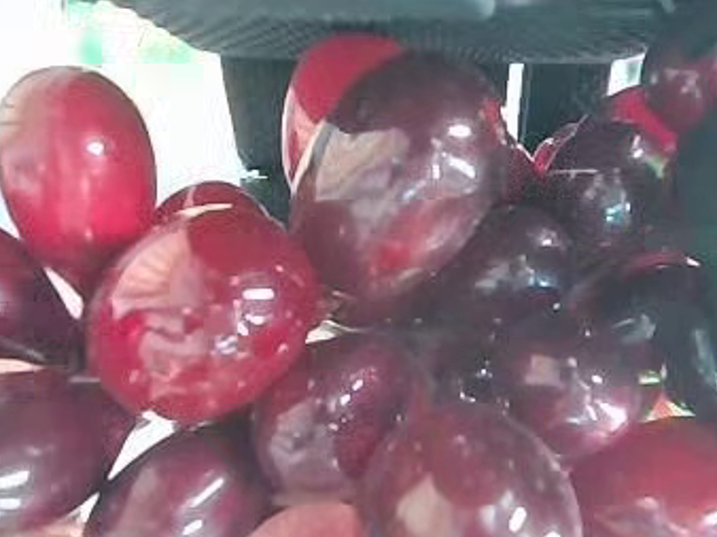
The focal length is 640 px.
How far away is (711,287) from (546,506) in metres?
0.04

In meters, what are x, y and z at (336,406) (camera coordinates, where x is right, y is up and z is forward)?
(-0.002, -0.015, 0.071)

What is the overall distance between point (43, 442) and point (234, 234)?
0.104ft

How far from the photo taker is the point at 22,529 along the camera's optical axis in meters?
0.07

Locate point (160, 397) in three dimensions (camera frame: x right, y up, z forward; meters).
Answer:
(-0.021, -0.014, 0.072)

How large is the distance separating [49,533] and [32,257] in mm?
33

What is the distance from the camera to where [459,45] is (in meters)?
0.08

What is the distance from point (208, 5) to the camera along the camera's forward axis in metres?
0.06

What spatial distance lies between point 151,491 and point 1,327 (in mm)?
27

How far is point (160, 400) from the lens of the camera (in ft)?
0.24

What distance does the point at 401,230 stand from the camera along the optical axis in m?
0.07

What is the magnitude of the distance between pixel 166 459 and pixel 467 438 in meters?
0.04

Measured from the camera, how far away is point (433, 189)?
0.07 m

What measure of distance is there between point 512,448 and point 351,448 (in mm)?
18

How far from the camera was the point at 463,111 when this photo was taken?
0.237ft

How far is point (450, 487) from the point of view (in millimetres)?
62

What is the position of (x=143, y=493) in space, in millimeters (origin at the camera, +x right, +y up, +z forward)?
(-24, -25, 74)

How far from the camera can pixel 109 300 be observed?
72 millimetres
